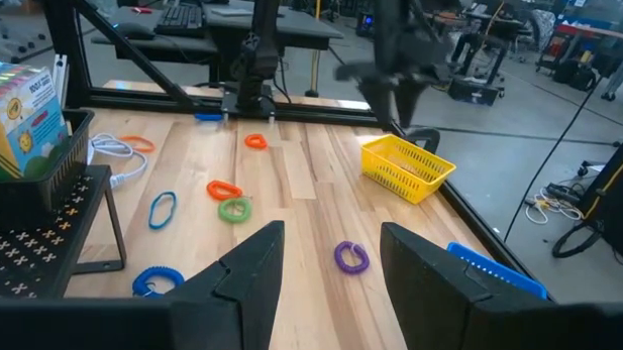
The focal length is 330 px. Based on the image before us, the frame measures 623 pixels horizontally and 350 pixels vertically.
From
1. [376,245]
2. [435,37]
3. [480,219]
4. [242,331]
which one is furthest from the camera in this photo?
[480,219]

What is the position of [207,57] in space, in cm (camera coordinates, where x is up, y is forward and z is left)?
(37.0, 102.9, 32.9)

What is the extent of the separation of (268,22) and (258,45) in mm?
49

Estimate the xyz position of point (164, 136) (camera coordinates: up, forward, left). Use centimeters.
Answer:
(7.6, 64.2, 29.2)

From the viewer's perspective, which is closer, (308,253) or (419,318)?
(419,318)

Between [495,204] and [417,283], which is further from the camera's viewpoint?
[495,204]

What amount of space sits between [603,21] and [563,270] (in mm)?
4927

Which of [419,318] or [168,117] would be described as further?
[168,117]

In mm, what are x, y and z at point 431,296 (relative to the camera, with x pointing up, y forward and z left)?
(-27, 73, -27)

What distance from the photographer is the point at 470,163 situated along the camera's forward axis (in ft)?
8.74

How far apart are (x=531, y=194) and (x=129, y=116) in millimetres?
2635

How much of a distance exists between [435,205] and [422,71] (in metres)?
0.25

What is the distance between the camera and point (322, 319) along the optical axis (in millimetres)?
362

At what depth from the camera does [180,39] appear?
40.47 inches

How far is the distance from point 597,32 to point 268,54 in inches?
244.10

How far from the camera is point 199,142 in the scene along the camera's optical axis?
64.3 cm

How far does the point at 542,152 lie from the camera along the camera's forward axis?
3.10m

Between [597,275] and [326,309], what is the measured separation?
2093 millimetres

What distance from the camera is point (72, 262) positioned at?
0.22 metres

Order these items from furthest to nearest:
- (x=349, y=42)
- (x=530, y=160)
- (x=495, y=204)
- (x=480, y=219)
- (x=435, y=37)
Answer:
(x=349, y=42), (x=530, y=160), (x=495, y=204), (x=480, y=219), (x=435, y=37)

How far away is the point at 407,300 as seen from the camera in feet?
0.28

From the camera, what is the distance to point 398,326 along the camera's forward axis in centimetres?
37.1

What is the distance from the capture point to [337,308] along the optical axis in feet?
1.24
